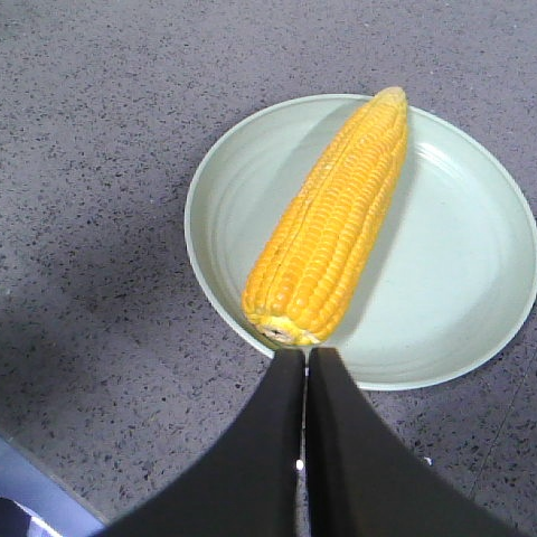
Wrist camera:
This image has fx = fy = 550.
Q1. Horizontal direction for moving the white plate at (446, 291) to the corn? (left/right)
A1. left

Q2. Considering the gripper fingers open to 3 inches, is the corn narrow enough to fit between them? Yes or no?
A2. yes

